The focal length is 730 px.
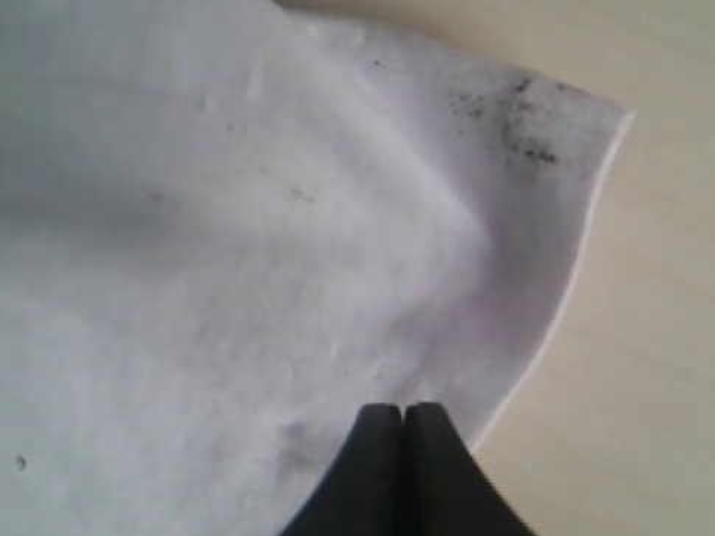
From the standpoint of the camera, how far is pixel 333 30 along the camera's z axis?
0.16m

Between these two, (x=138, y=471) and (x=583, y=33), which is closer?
(x=583, y=33)

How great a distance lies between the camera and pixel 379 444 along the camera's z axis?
100mm

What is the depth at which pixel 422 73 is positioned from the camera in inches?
5.94

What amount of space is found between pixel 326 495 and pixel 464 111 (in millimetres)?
90

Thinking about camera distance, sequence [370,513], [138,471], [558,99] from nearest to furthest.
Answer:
1. [370,513]
2. [558,99]
3. [138,471]

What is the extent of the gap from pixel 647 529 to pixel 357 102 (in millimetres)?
118

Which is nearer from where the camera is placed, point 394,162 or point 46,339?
point 394,162

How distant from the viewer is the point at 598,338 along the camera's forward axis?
0.16m

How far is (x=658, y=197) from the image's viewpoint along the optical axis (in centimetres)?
15.7

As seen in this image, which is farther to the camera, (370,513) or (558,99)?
(558,99)

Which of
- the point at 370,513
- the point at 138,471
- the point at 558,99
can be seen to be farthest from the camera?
the point at 138,471

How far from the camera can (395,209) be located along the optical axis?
16.0 cm

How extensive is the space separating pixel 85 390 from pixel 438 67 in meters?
0.12

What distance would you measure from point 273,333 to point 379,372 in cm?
2.7

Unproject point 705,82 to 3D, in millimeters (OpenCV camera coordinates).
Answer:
(74, -39, 151)

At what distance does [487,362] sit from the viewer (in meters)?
0.16

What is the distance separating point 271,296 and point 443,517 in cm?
9.8

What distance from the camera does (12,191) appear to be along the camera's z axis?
0.609ft

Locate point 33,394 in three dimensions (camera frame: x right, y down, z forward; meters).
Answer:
(-0.082, 0.032, 0.193)

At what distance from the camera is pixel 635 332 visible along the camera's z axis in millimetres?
162

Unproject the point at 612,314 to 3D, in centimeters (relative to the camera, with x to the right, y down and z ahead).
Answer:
(5.8, 1.1, 16.3)

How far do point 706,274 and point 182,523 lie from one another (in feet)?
0.46
